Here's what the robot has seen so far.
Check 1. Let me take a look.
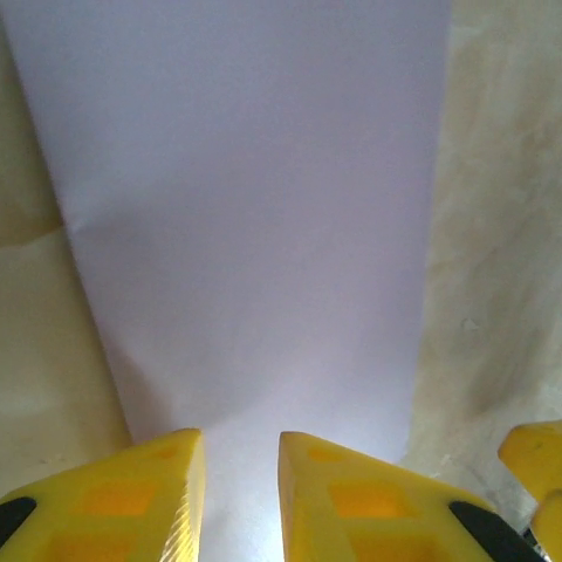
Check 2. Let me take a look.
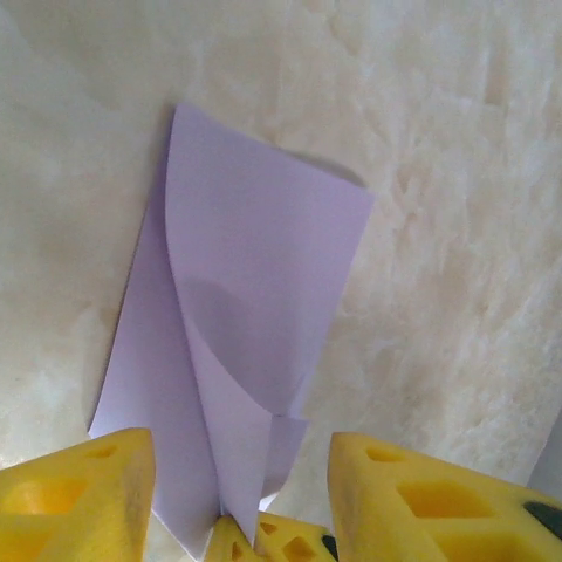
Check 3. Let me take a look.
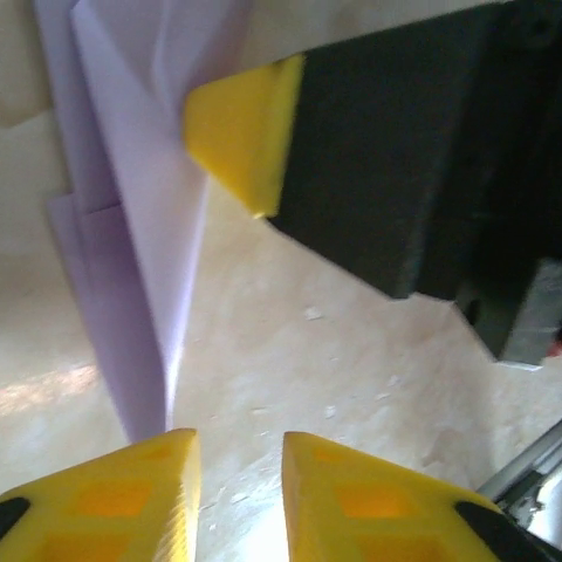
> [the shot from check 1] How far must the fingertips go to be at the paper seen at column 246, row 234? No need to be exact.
Approximately 4cm.
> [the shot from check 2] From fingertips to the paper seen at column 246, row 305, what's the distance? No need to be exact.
Approximately 8cm.
